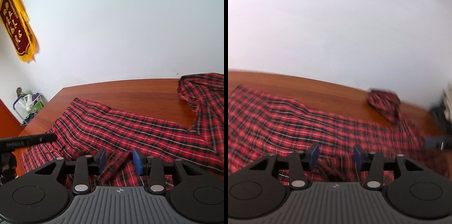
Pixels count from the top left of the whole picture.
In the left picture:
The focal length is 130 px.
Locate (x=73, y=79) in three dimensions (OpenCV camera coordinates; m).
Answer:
(-0.275, -0.233, 0.870)

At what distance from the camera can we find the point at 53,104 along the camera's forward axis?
80.8cm

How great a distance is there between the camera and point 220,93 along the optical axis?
27.9 centimetres

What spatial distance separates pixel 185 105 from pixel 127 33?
0.343m

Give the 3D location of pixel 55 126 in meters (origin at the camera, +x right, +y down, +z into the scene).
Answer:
(-0.263, 0.062, 0.557)

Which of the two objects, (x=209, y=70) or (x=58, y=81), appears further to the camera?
(x=58, y=81)

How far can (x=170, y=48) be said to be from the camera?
386 mm

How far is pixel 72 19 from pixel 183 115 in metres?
0.633

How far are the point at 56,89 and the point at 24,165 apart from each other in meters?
0.854

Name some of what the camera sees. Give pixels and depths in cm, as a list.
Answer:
- plaid shirt (139, 131): 34.0 cm
- wooden table (139, 93): 47.8 cm

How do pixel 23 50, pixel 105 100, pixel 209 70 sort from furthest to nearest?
pixel 23 50
pixel 105 100
pixel 209 70

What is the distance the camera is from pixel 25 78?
1460 millimetres

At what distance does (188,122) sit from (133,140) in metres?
0.151

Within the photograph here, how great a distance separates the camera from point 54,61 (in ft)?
2.745

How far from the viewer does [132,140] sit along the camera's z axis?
32.4 cm

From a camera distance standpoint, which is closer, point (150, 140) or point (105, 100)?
point (150, 140)

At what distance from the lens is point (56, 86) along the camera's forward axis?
110.7cm

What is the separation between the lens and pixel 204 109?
0.798 ft
